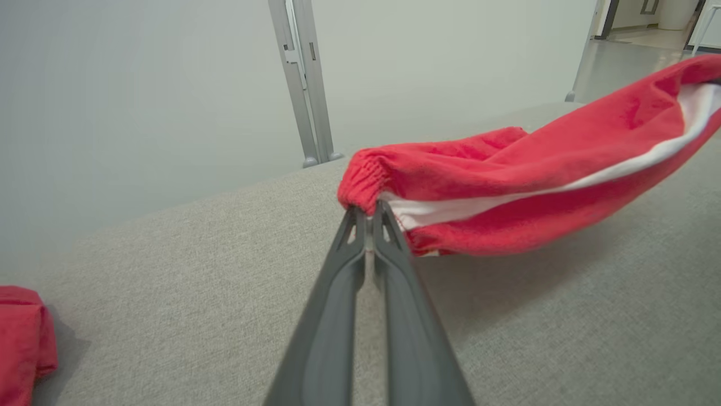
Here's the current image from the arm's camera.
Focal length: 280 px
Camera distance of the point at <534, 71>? 86.9 cm
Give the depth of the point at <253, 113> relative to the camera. 61.2 cm
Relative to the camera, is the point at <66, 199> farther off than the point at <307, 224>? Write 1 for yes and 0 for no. 1
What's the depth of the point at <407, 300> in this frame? 6.5 cm
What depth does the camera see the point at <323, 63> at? 61.2 cm
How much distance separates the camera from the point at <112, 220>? 59.2 cm
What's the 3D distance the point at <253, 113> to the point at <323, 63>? 19.1 cm
